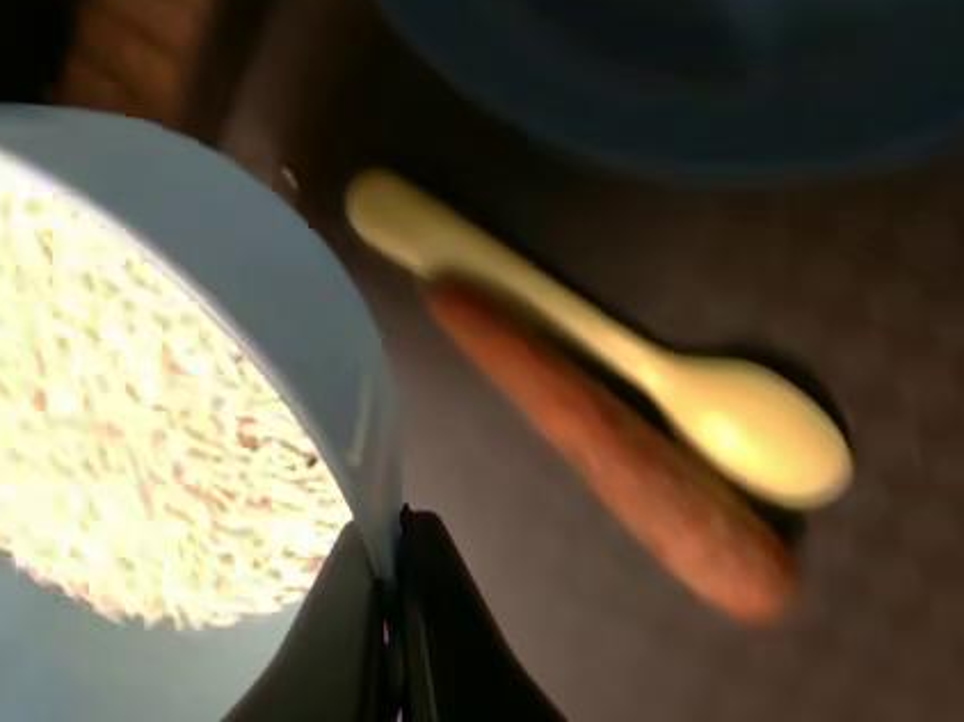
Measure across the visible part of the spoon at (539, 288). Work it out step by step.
Actual size ≈ 16.3 cm
Edge pixels: (363, 174), (845, 485)
Size in the image = √((845 - 363)² + (485 - 174)²) = 574 px
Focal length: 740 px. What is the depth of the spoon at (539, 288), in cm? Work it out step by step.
Depth = focal length · actual size / size in the image = 740 · 16.3 / 574 = 21.0 cm
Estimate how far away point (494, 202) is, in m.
0.221
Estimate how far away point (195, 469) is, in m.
0.129
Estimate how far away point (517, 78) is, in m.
0.195
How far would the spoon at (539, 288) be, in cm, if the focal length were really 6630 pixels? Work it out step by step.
Depth = focal length · actual size / size in the image = 6630 · 16.3 / 574 = 188.3 cm
